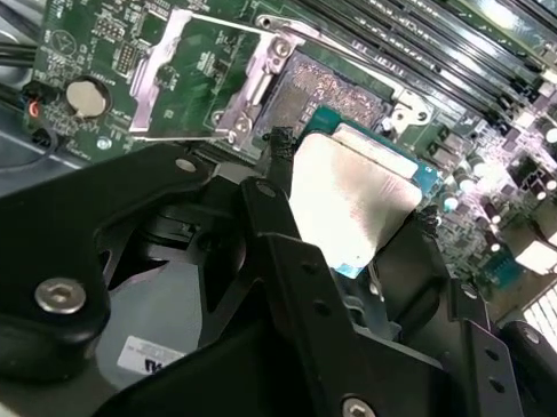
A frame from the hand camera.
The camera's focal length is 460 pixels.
(1) How far does the camera sit from the cpu at (349, 197)? In inches, please.
Solution: 5.7 inches
(2) How far does the camera sit from the spot at (470, 157)? In inches, please.
Solution: 9.9 inches
(3) How far does the camera sit from the spot at (469, 195)? In inches, please.
Solution: 10.5 inches
